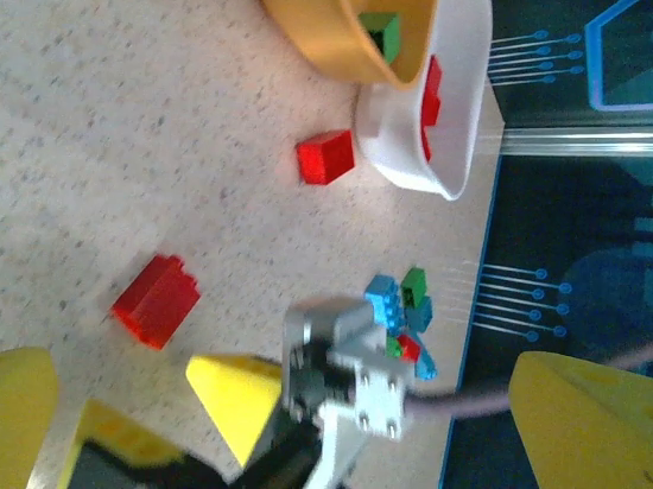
In the camera image, does the red slab-like brick at (154,304) fail to be on the gripper's left?
[a] yes
[b] no
b
To tow the red slab-like brick at (154,304) closer to the centre of the photo, which side of it should the rope be tied to, left or right?
[a] left
[b] right
b
